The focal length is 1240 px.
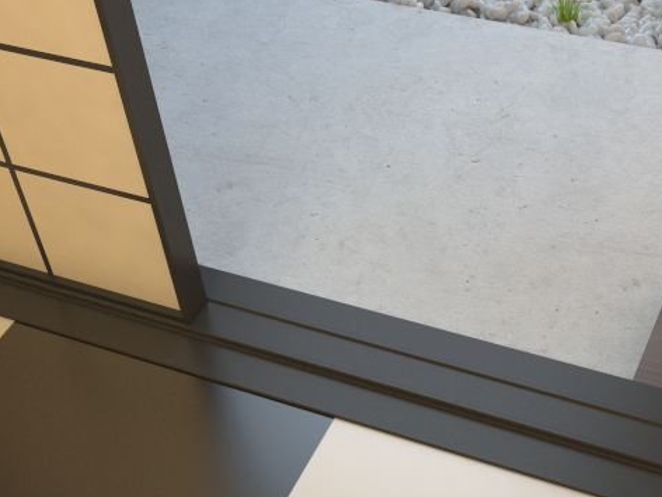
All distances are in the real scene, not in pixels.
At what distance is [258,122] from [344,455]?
1.12 meters

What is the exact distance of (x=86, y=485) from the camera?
2017mm

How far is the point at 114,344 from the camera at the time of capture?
2.23 meters

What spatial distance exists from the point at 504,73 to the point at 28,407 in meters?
1.41

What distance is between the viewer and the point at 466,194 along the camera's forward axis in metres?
2.65

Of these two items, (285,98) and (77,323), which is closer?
(77,323)

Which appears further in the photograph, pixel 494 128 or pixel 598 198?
pixel 494 128

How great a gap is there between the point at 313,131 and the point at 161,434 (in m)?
1.01

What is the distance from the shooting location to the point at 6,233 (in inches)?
91.9

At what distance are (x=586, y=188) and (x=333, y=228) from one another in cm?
54

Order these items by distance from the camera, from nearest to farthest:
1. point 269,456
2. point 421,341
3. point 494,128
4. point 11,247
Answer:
point 269,456 → point 421,341 → point 11,247 → point 494,128

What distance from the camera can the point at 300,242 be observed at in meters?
2.59

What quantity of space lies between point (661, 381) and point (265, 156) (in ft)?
3.63

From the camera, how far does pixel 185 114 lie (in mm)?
2964

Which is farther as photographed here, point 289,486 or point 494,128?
point 494,128

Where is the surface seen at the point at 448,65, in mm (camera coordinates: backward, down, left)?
(-3000, -439, -283)

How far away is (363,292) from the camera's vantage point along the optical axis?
2.46 metres

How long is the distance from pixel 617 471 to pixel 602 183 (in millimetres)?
872

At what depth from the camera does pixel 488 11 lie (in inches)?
124

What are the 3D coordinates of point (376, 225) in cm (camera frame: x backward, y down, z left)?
(-260, -5, -10)

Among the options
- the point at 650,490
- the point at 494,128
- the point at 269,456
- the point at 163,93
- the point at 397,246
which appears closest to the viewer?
the point at 650,490

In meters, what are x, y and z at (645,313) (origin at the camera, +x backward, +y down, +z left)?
(-2.34, 0.12, -0.60)

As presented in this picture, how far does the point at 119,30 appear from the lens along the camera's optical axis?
1844mm
